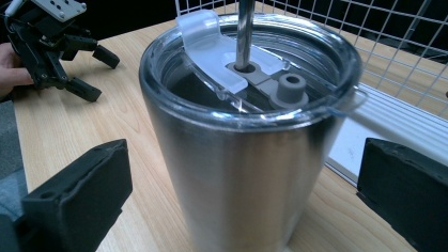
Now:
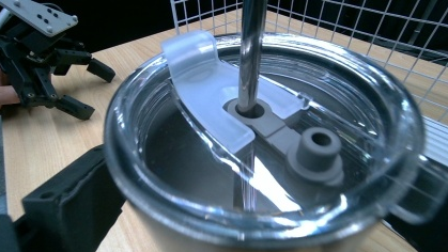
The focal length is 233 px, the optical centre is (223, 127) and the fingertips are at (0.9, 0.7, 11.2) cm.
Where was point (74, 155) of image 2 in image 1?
[84, 132]
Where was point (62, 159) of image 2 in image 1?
[73, 136]
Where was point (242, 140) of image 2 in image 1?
[239, 85]
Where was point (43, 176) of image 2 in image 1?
[56, 150]
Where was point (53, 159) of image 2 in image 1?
[65, 136]
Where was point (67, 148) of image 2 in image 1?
[77, 127]
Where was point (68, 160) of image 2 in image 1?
[79, 137]
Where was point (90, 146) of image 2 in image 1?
[98, 126]
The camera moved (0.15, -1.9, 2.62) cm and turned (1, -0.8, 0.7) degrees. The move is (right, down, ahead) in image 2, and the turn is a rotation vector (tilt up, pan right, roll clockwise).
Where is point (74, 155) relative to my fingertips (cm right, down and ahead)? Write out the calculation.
Match in image 1: (84, 132)
Lens distortion: small
Without the rotation = (84, 132) rotated by (-1, 0.8, -0.7) degrees = (88, 138)
Shift in y = 138 - 155 = -17 px
Pixels from centre = 138 - 127 = 11 px
Depth = (focal length * move down - pixels from centre * move ahead) / shift = (233 * (-1.9) - 11 * 2.62) / (-17) = (-442.7 - 28.82) / (-17) = -471.52 / (-17) = 27.7 cm
Right of the camera = (x - centre x) * depth / focal length = (74 - 223) * 27.7 / 233 = -17.7 cm
Down from the camera = (y - centre y) * depth / focal length = (155 - 127) * 27.7 / 233 = 3.3 cm
Offset = (right, down, depth) - fingertips = (-17.7, 3.3, 27.7) - (0.9, 0.7, 11.2) = (-18.6, 2.6, 16.5) cm
Between the fingers? no
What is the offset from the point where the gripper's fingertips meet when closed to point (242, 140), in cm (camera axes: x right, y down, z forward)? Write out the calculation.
Match in image 1: (239, 85)
Lens distortion: small
Without the rotation = (239, 85) rotated by (-1, 0.8, -0.7) degrees = (242, 89)
Shift in y = 89 - 140 = -51 px
Pixels from centre = 89 - 127 = -38 px
Depth = (focal length * move down - pixels from centre * move ahead) / shift = (233 * (-1.9) - (-38) * 2.62) / (-51) = (-442.7 - (-99.56)) / (-51) = -343.14 / (-51) = 6.7 cm
Right of the camera = (x - centre x) * depth / focal length = (242 - 223) * 6.7 / 233 = 0.5 cm
Down from the camera = (y - centre y) * depth / focal length = (140 - 127) * 6.7 / 233 = 0.4 cm
Offset = (right, down, depth) - fingertips = (0.5, 0.4, 6.7) - (0.9, 0.7, 11.2) = (-0.4, -0.3, -4.5) cm
Between the fingers? maybe
